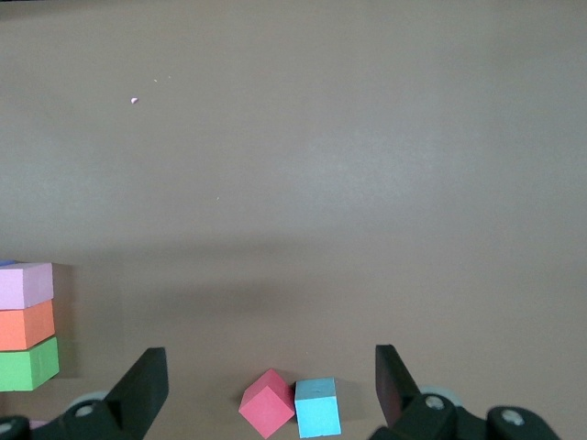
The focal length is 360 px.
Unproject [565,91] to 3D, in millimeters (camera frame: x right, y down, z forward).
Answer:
(407, -197, 531)

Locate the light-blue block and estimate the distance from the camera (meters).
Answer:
[317, 407], 0.518 meters

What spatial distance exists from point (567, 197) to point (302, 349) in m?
0.47

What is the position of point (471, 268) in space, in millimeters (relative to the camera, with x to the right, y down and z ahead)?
(275, 73, 551)

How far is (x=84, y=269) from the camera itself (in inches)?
22.48

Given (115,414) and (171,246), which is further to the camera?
(171,246)

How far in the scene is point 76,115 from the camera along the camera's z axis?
21.93 inches

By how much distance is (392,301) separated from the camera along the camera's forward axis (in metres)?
0.56

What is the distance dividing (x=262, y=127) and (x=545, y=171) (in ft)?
1.44

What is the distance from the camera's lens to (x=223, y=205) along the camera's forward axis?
0.56m

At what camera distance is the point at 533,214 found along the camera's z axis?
0.54 m

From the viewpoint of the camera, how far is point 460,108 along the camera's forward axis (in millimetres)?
538

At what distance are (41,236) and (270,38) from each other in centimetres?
48.2

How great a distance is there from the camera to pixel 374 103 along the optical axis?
1.777 feet

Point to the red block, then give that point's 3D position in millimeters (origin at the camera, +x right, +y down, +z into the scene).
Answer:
(267, 403), at (-41, 267, 517)

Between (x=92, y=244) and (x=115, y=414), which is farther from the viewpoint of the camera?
(x=92, y=244)

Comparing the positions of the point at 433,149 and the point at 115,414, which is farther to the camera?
the point at 433,149

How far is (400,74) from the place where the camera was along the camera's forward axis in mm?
538

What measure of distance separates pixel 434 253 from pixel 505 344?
0.18 m
